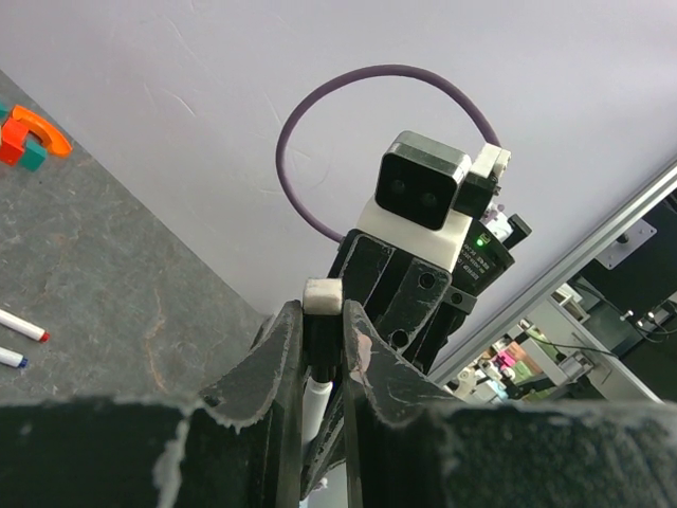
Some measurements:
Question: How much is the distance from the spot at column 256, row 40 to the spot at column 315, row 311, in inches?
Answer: 28 inches.

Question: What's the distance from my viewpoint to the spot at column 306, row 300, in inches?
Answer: 5 inches.

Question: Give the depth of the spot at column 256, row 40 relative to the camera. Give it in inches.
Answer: 29 inches.

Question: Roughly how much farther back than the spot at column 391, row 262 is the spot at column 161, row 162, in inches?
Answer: 21 inches.

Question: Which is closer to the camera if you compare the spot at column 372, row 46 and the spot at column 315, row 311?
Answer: The spot at column 315, row 311.

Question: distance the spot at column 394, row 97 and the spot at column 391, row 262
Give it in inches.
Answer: 23 inches.

